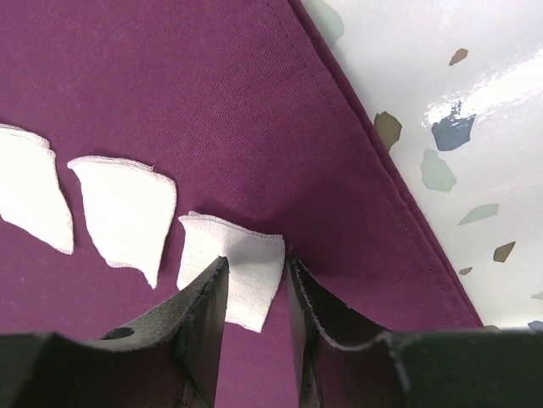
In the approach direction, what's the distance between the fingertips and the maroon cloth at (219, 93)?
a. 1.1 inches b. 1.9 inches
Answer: a
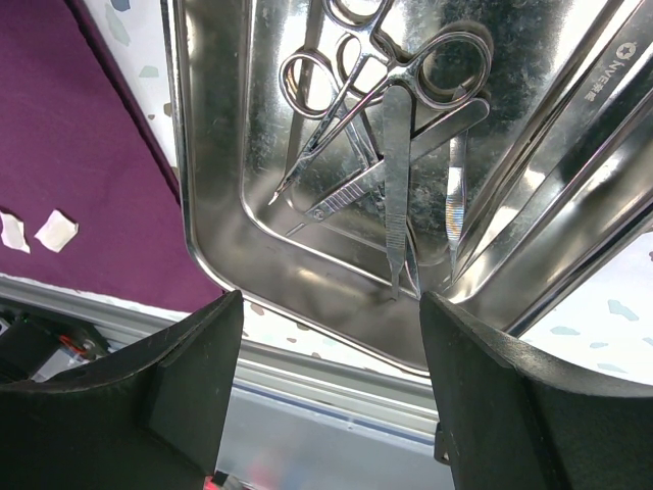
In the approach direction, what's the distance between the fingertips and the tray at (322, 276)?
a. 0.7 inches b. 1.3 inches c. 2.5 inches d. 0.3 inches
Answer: c
